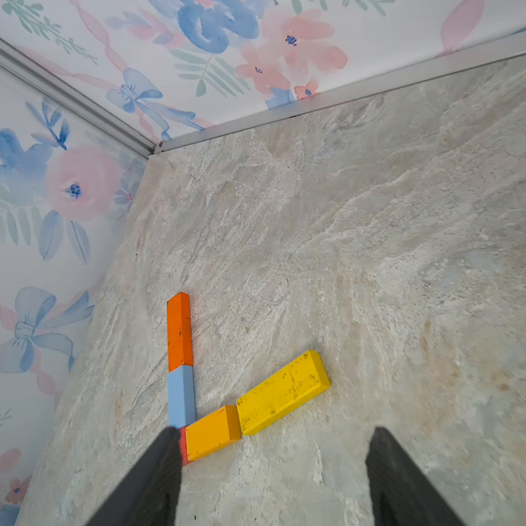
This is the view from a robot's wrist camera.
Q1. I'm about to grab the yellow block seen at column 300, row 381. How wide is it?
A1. Roughly 3 cm.

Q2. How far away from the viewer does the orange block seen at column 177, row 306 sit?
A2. Roughly 42 cm.

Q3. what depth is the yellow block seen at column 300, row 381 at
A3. Roughly 27 cm.

